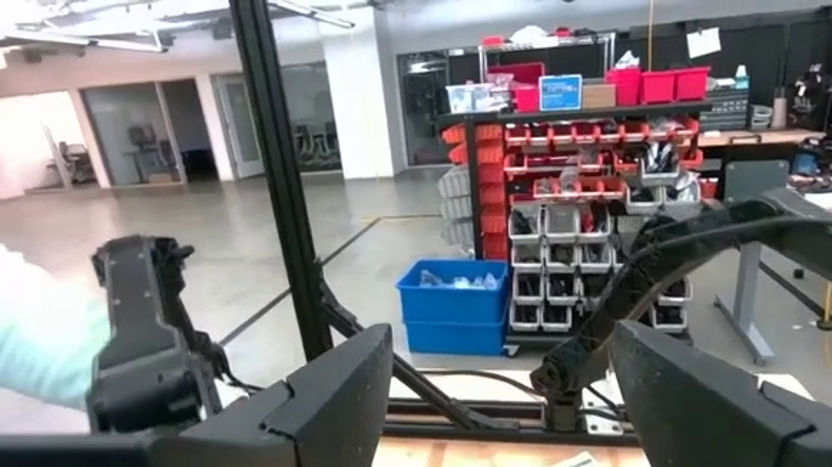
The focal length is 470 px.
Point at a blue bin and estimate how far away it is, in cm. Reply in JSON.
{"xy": [446, 305], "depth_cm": 236.7}
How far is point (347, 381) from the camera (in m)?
0.075
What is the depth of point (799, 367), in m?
2.140
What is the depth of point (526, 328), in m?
2.389
